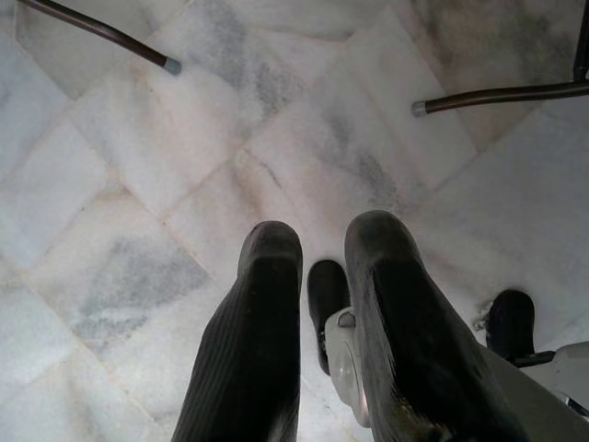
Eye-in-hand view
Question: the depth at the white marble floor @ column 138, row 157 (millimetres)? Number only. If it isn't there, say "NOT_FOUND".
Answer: 684

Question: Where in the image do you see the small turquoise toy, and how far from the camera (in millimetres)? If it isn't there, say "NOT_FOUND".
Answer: NOT_FOUND

